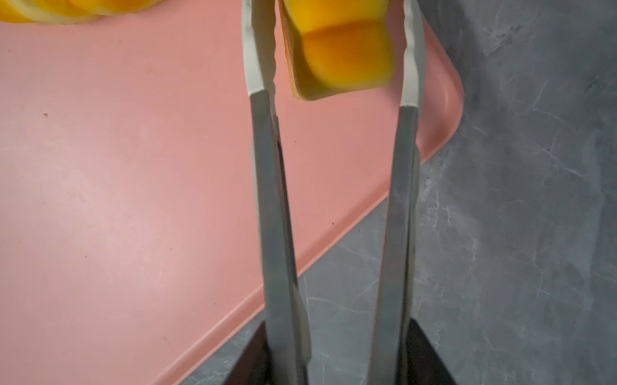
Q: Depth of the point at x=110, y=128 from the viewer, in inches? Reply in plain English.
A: Measured from the camera, the point at x=110, y=128 is 8.1 in away.
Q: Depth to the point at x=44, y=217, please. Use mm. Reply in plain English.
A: Along the camera's viewing axis, the point at x=44, y=217 is 216 mm out.
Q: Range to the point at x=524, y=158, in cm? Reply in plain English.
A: Seen from the camera, the point at x=524, y=158 lies at a depth of 24.2 cm.
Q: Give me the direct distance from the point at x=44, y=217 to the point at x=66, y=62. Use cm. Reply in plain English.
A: The point at x=44, y=217 and the point at x=66, y=62 are 9.2 cm apart.
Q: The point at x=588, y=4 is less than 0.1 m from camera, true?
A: no
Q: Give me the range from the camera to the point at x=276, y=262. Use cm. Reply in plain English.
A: The point at x=276, y=262 appears at a camera distance of 9.0 cm.
